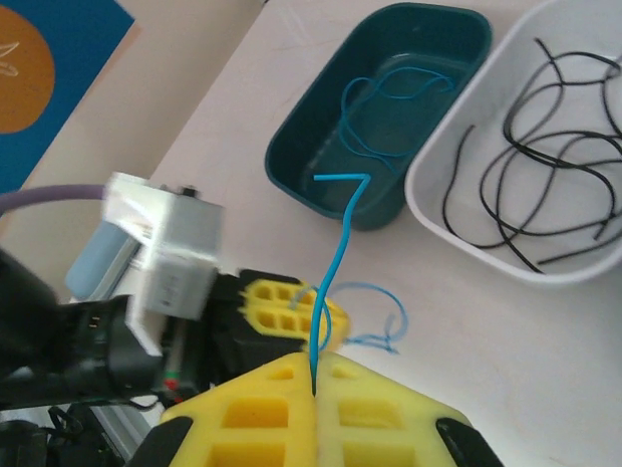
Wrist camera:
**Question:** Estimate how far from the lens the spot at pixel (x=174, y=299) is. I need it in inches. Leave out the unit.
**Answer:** 6.6

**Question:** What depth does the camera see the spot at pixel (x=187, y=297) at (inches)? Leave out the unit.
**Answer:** 6.6

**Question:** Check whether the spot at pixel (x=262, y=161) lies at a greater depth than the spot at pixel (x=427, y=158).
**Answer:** Yep

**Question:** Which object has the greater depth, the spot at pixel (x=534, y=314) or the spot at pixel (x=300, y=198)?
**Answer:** spot at pixel (x=300, y=198)

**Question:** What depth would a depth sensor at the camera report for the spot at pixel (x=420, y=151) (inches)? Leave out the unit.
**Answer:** 13.4

